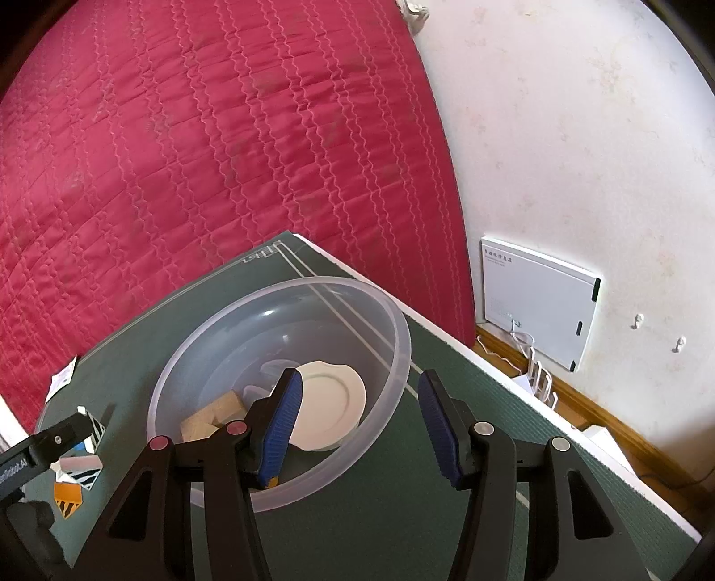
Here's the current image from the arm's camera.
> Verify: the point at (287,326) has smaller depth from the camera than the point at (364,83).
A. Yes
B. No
A
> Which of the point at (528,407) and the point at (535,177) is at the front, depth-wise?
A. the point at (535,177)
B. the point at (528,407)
B
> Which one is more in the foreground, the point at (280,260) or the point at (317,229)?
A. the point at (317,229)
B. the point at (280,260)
B
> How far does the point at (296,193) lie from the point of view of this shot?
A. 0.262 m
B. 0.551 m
B
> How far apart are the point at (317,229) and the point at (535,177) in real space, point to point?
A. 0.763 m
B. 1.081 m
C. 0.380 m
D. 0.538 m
D
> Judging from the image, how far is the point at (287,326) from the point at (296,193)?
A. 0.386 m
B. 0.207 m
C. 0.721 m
A
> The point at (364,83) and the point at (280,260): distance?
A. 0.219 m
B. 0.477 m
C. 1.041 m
B
